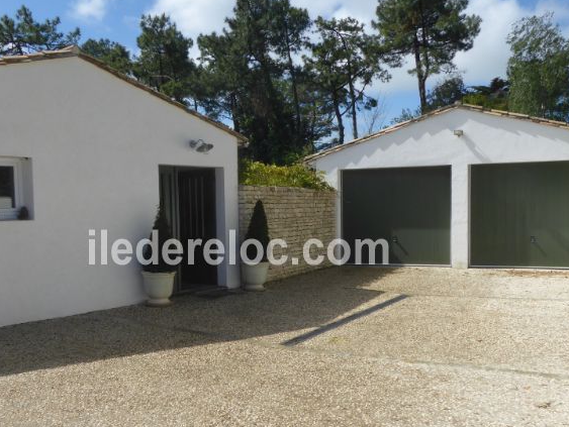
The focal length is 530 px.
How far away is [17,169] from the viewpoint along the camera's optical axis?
7934 mm

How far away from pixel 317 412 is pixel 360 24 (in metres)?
30.9

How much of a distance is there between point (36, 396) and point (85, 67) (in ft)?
19.2

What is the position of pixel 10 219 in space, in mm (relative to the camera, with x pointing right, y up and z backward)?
(-4153, -87, -7755)

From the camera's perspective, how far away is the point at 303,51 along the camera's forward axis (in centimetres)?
3218

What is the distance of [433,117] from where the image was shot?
1514 cm

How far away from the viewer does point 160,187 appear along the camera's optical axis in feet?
35.1

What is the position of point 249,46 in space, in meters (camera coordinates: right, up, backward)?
(-2.04, 9.33, -30.44)

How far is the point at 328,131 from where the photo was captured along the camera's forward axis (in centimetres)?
3285

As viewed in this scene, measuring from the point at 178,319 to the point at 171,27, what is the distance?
1049 inches

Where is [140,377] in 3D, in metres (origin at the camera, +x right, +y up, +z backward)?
(-1.52, -1.73, -5.42)

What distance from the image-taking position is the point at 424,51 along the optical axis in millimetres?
30644

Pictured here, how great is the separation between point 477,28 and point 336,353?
90.9 feet

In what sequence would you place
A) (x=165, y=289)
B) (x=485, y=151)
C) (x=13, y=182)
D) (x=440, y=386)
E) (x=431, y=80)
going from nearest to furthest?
1. (x=440, y=386)
2. (x=13, y=182)
3. (x=165, y=289)
4. (x=485, y=151)
5. (x=431, y=80)

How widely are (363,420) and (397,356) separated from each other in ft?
7.00

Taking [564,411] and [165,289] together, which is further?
[165,289]

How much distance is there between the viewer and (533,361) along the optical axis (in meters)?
6.14

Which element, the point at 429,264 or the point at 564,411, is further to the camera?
the point at 429,264

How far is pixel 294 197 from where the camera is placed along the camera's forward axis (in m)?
13.8

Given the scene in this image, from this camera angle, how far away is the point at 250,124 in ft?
100

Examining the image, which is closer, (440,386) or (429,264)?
(440,386)

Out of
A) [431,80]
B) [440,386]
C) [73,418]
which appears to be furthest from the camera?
[431,80]

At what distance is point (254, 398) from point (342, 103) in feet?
95.6
